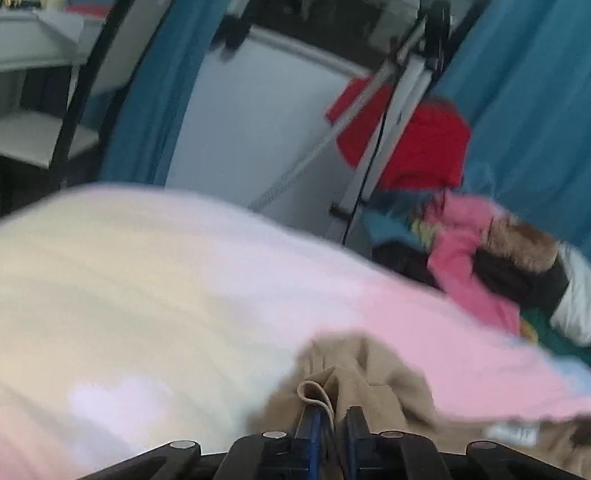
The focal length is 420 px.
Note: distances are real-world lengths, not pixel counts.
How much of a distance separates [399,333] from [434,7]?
2.380 feet

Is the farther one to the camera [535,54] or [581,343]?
[535,54]

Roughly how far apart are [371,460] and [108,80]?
112.0cm

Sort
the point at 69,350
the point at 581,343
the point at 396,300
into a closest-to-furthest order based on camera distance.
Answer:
the point at 69,350
the point at 396,300
the point at 581,343

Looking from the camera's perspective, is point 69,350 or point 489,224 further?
point 489,224

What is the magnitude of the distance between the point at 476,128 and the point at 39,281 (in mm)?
1327

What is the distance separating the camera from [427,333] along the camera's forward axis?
36.1 cm

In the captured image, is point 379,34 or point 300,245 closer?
point 300,245

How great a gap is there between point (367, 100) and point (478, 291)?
0.59 metres

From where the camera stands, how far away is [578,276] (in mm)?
997

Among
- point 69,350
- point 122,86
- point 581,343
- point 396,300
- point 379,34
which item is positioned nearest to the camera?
point 69,350

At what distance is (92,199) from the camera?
0.36 m

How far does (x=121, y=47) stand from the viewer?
909 millimetres

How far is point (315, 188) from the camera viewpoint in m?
1.45

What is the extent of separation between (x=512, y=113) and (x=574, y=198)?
404 millimetres

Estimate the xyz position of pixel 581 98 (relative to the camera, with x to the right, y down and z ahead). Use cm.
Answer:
(96.2, -54.2, 116.3)

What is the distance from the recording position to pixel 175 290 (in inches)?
11.23

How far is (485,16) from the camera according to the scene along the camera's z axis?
113.6 centimetres

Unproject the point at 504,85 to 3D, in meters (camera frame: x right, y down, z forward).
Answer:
(0.663, -0.538, 1.205)

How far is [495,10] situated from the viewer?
1.11 m

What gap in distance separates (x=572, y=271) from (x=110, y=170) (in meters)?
1.55

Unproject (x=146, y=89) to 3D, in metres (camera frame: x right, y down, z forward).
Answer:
(-0.515, -0.533, 1.335)

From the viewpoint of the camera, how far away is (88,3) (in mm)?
1277
